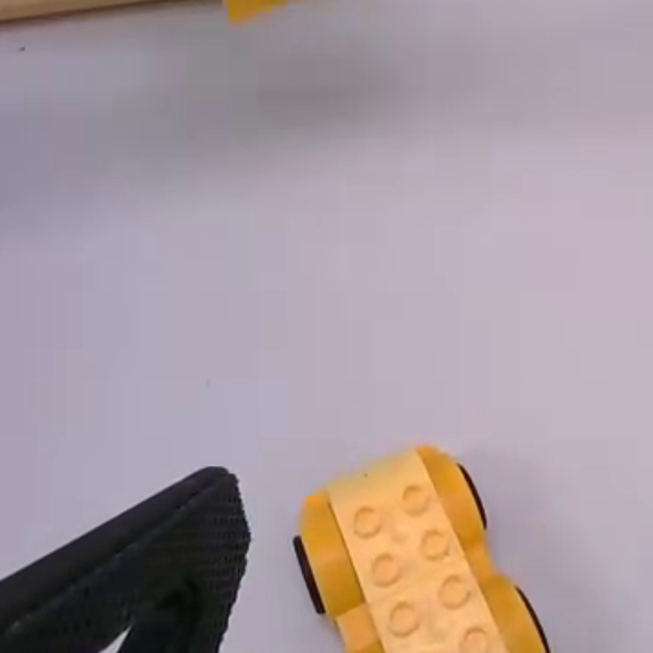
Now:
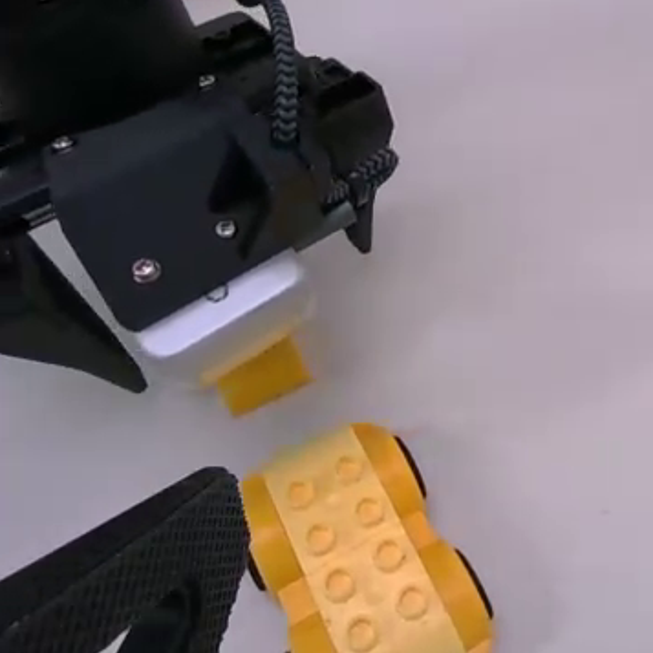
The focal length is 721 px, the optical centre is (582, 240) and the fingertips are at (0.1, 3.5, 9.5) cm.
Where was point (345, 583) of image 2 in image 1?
[409, 618]
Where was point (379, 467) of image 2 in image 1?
[444, 497]
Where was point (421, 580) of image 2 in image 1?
[485, 620]
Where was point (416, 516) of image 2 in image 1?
[477, 549]
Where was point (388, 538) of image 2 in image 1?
[453, 574]
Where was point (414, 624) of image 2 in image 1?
out of view
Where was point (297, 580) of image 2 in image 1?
[357, 607]
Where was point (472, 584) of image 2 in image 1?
[532, 624]
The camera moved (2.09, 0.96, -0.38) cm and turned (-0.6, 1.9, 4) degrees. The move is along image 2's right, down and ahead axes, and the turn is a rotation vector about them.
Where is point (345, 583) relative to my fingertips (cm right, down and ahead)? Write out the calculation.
In image 1: (409, 618)
Lens distortion: small
Without the rotation = (409, 618) rotated by (0.6, -1.9, -4) degrees = (411, 623)
Parallax in x = 411 - 345 = 66 px
Pixels from centre = 411 - 582 = -171 px
Depth = (focal length * move right - pixels from centre * move ahead) / parallax = (721 * 2.09 - (-171) * (-0.38)) / 66 = (1506.89 - 64.98) / 66 = 1441.91 / 66 = 21.8 cm
Right of the camera = (x - centre x) * depth / focal length = (345 - 582) * 21.8 / 721 = -7.2 cm
Down from the camera = (y - centre y) * depth / focal length = (583 - 240) * 21.8 / 721 = 10.4 cm
Offset = (right, down, depth) - fingertips = (-7.2, 10.4, 21.8) - (0.1, 3.5, 9.5) = (-7.3, 6.9, 12.3) cm
Between the fingers? no
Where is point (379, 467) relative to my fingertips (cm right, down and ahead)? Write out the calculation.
In image 1: (444, 497)
Lens distortion: small
Without the rotation = (444, 497) rotated by (0.6, -1.9, -4) degrees = (438, 500)
Parallax in x = 438 - 379 = 59 px
Pixels from centre = 438 - 582 = -144 px
Depth = (focal length * move right - pixels from centre * move ahead) / parallax = (721 * 2.09 - (-144) * (-0.38)) / 59 = (1506.89 - 54.72) / 59 = 1452.17 / 59 = 24.6 cm
Right of the camera = (x - centre x) * depth / focal length = (379 - 582) * 24.6 / 721 = -6.9 cm
Down from the camera = (y - centre y) * depth / focal length = (467 - 240) * 24.6 / 721 = 7.7 cm
Offset = (right, down, depth) - fingertips = (-6.9, 7.7, 24.6) - (0.1, 3.5, 9.5) = (-7.0, 4.2, 15.1) cm
Between the fingers? no
